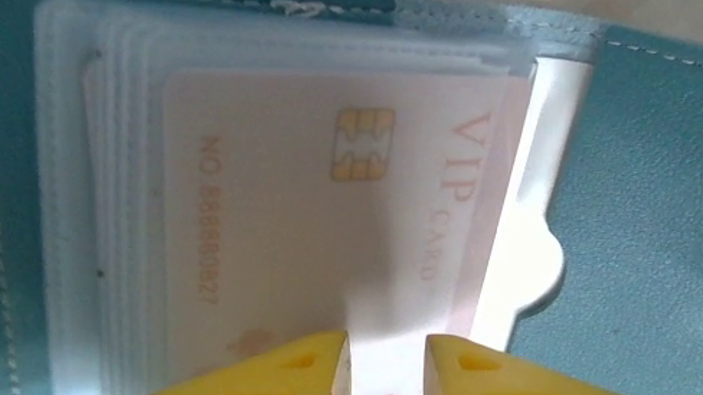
1. If the gripper were to line up with the pale VIP card at (307, 235), would it shift left or right? Reply in plain English.
I'm going with left.
2. What's the z-distance of the pale VIP card at (307, 235) from the camera? Use centimeters. No need to be exact. Reply in plain English.
It's roughly 9 cm from the lens.
